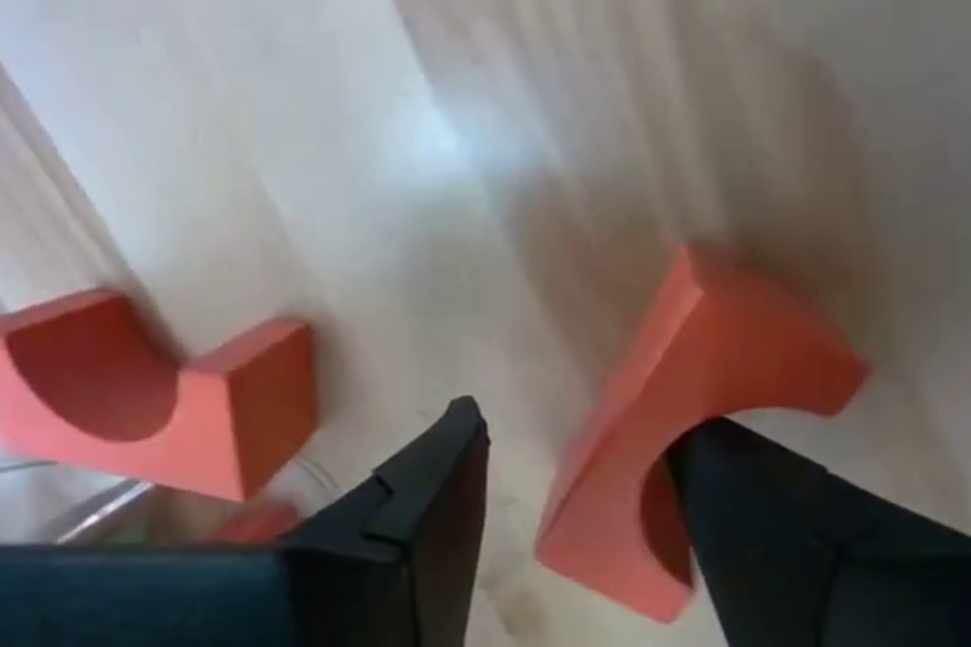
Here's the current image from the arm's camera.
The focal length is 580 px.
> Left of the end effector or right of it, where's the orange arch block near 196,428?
left
